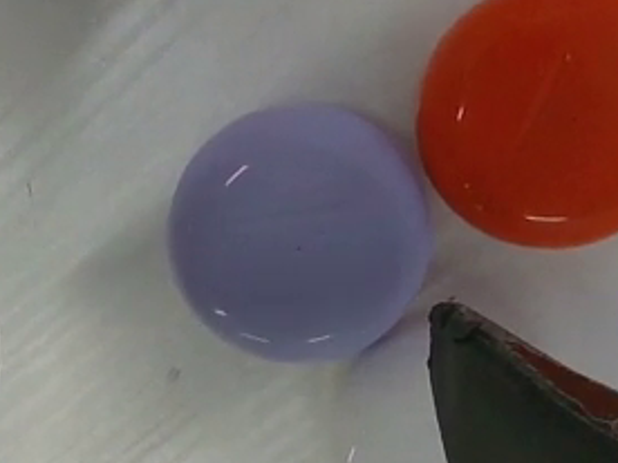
In image pixel coordinates, with x growing rightward, does the lavender disc located at [301, 231] have a smaller x value than the red disc located at [558, 110]?

Yes.

Which of the lavender disc located at [301, 231] or the red disc located at [558, 110] survives longer if the picture is cropped upward from its bottom?

The red disc.

To swap the places of the red disc located at [558, 110] and the lavender disc located at [301, 231], which way in the image must the lavender disc located at [301, 231] move, right or left?

Right.

